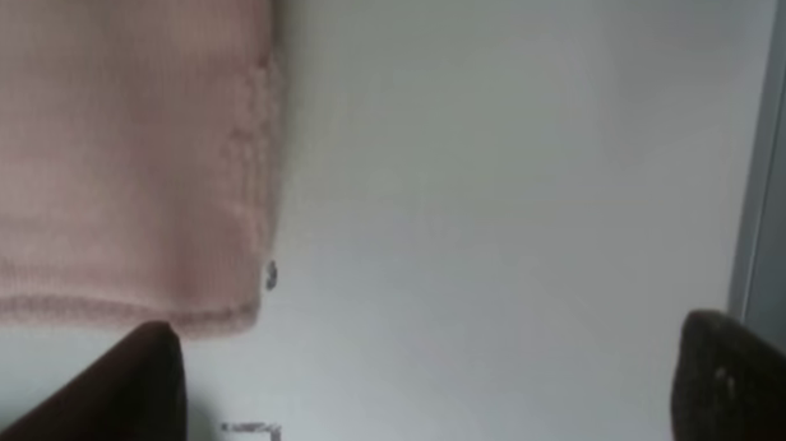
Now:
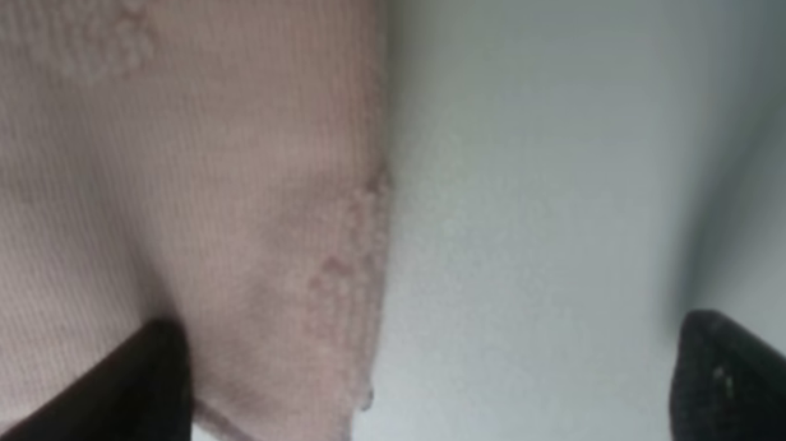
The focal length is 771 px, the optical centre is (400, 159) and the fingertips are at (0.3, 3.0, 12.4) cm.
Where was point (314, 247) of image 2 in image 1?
[220, 120]
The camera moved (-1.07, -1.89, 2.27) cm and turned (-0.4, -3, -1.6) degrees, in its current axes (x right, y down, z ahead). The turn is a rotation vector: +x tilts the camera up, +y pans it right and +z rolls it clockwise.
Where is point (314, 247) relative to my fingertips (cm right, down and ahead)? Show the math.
Same point in image 1: (220, 120)
Lens distortion: small
Without the rotation = (220, 120) rotated by (0.4, 3, 1.6) degrees = (263, 111)
Parallax in y = 111 - 247 = -136 px
Pixels from centre = 111 - 159 = -48 px
Depth = (focal length * move down - pixels from centre * move ahead) / parallax = (771 * (-1.89) - (-48) * 2.27) / (-136) = (-1457.19 - (-108.96)) / (-136) = -1348.23 / (-136) = 9.9 cm
Right of the camera = (x - centre x) * depth / focal length = (314 - 400) * 9.9 / 771 = -1.1 cm
Down from the camera = (y - centre y) * depth / focal length = (247 - 159) * 9.9 / 771 = 1.1 cm
From the fingertips = (right, down, depth) - fingertips = (-1.1, 1.1, 9.9) - (0.3, 3.0, 12.4) = (-1.4, -1.9, -2.5) cm
Would closing now pinch that exact spot? no
